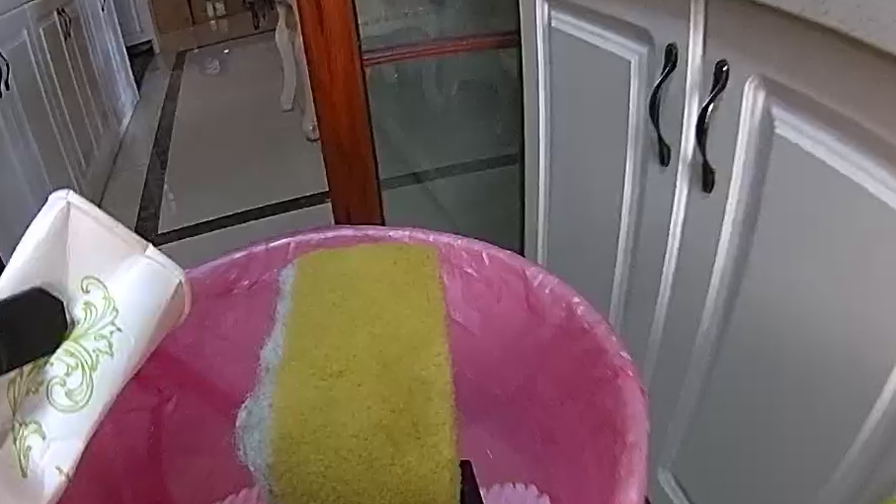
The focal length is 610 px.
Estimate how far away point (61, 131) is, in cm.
164.9
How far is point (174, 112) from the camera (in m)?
2.76
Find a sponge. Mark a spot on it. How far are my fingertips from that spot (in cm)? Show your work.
Where the fingertips would meet: at (384, 499), depth ≈ 12.9 cm
Sponge: at (349, 418), depth ≈ 7.5 cm
Forward = object depth - fingertip depth = 7.5 - 12.9 = -5.4 cm
Right of the fingertips ≈ -0.5 cm
Down from the fingertips ≈ -2.6 cm
Straight-line distance = √(forward² + right² + down²) = √((-5.4)² + (-0.5)² + (-2.6)²) = 6.0 cm
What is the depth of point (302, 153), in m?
2.07
